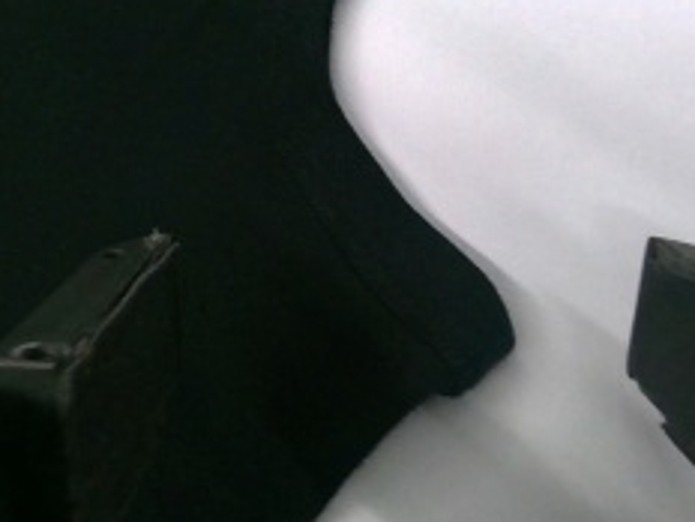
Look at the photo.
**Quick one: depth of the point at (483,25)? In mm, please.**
about 146 millimetres

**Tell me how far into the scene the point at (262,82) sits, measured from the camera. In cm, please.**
about 14.8 centimetres

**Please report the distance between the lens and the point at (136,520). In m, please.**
about 0.118 metres

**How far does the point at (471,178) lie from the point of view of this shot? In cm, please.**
about 13.2 centimetres

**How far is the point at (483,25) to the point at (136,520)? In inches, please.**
about 4.9 inches

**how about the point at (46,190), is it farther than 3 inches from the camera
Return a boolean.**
true

